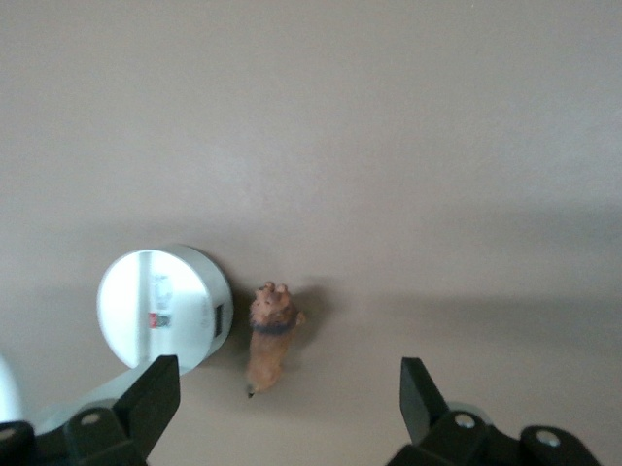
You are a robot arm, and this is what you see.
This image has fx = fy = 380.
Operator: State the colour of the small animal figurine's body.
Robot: The figurine's body is orange-brown.
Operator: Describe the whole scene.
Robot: A white cylindrical object and a small brown animal figurine with a dark band around its neck sit close together on a plain, pale surface. Two black gripper fingers reach in from the bottom of the view, and soft shadows fall across the surface.
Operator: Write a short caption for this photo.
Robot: Animal figurine beside a white cylinder
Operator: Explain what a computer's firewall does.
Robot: A firewall monitors network traffic and blocks connections that break its security rules.
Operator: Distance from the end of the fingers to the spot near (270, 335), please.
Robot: about 4.5 inches
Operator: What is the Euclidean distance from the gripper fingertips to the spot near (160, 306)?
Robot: about 8.6 inches
